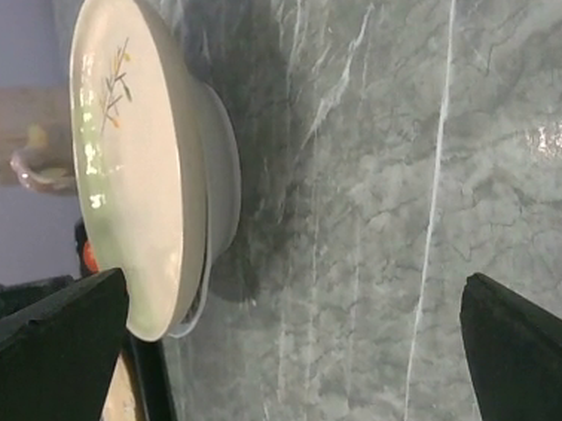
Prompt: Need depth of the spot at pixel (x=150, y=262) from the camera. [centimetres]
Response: 36.0 cm

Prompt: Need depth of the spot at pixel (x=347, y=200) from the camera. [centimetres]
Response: 25.5 cm

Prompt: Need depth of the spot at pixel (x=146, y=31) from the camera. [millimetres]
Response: 284 mm

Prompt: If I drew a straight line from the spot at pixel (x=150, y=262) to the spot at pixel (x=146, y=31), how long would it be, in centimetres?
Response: 14.1 cm

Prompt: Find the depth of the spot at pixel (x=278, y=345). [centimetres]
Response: 33.4 cm

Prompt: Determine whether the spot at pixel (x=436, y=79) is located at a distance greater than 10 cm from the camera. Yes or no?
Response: yes

